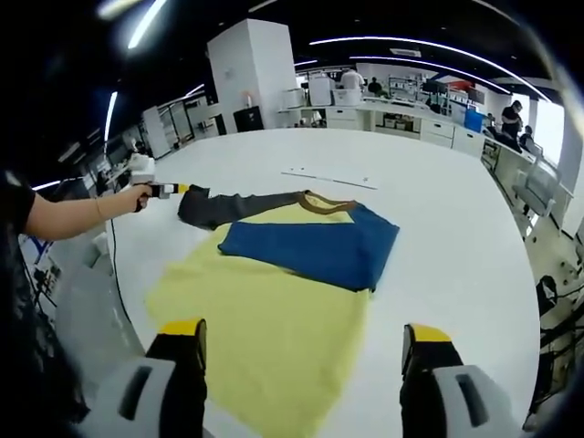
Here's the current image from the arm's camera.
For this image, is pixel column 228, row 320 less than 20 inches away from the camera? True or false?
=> True.
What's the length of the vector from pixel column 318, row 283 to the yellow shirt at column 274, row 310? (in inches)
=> 3.0 inches.
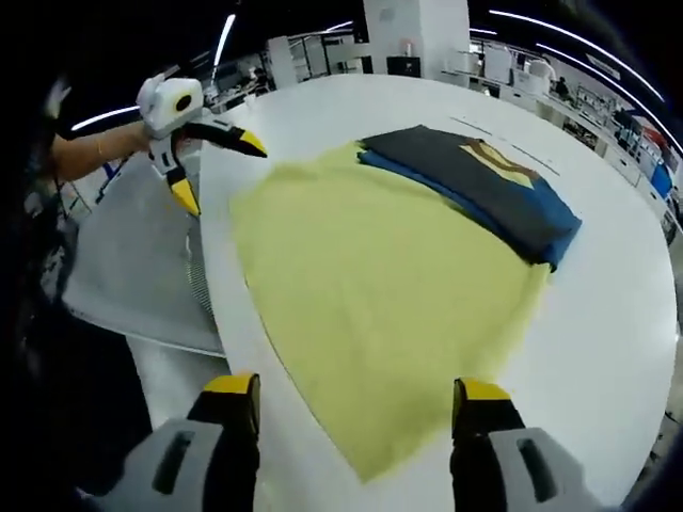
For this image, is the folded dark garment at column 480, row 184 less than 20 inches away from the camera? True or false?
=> True.
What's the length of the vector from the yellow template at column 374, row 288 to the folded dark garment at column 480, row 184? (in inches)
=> 7.9 inches.
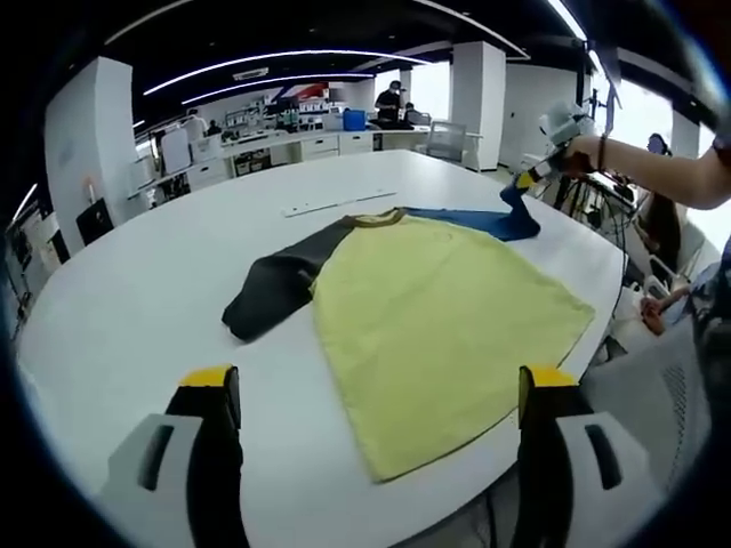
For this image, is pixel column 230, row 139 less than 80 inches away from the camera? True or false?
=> False.
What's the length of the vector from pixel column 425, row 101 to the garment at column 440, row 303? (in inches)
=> 251.3 inches.
